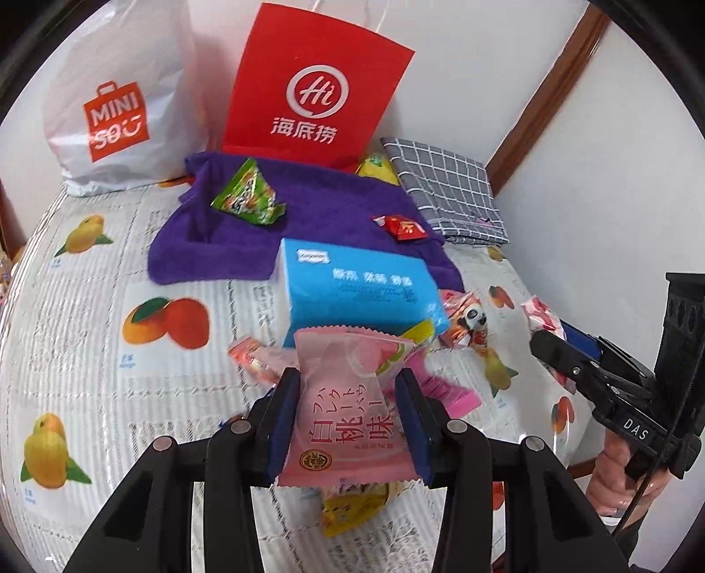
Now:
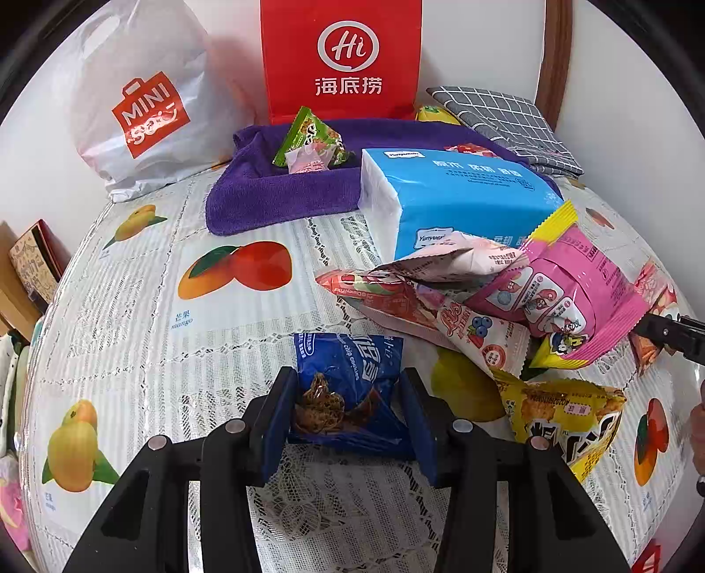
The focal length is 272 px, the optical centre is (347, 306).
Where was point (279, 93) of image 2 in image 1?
[237, 124]
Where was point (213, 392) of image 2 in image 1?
[153, 424]
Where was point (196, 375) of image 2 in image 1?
[140, 409]
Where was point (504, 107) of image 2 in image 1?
[451, 169]
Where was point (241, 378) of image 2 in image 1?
[171, 416]
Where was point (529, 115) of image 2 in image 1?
[474, 179]
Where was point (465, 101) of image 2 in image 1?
[413, 158]
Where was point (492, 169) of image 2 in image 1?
[385, 277]
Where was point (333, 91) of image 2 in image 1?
[287, 132]
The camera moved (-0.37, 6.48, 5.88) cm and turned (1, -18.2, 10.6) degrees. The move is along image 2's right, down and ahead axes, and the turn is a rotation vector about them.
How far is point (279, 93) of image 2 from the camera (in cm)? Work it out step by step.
In image 1: (237, 124)
Lens distortion: too large to triangulate
Depth ≈ 27.5 cm
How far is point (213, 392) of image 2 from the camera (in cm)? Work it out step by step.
In image 1: (153, 424)
Lens distortion: too large to triangulate
Depth ≈ 11.9 cm
